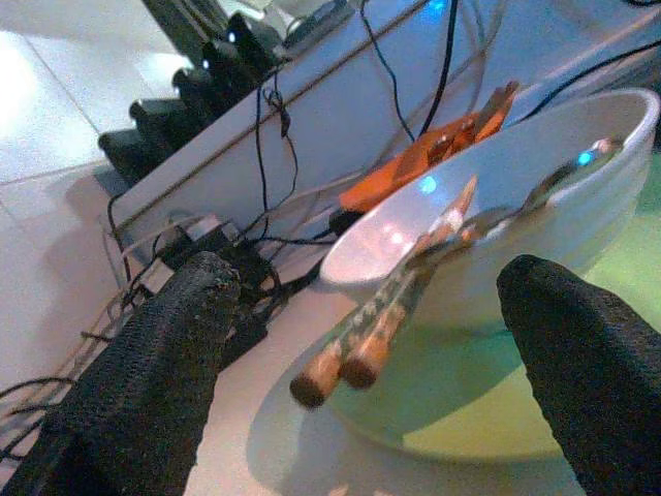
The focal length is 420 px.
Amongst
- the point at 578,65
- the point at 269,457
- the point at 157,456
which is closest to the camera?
the point at 157,456

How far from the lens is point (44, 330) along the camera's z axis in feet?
1.81

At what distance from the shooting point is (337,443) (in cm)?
20.4

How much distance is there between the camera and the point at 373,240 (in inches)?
10.42

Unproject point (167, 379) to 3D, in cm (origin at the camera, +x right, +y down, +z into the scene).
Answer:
(-2.6, 2.1, 6.6)

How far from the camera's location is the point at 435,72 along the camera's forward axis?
0.52 metres

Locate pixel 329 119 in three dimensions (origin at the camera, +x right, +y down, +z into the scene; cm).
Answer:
(-0.5, -17.2, 56.7)

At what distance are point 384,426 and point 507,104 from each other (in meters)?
0.32

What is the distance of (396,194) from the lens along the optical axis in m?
0.28

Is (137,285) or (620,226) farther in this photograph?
(137,285)

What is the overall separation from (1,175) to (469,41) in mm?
666

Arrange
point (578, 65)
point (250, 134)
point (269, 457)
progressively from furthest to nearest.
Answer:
1. point (250, 134)
2. point (578, 65)
3. point (269, 457)

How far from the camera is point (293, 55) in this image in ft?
1.73

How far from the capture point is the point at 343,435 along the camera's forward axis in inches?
8.12

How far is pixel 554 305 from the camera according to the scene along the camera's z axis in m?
0.08

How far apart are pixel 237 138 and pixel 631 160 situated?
550mm

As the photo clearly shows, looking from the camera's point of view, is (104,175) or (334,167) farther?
(104,175)

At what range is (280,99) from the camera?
53.4 cm

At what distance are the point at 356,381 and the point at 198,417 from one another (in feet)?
0.13

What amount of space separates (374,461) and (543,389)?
0.12 meters

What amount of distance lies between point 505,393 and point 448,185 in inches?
5.94

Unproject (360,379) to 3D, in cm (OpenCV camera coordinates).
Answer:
(0.7, 3.2, 10.0)

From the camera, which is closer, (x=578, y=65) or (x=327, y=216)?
(x=578, y=65)
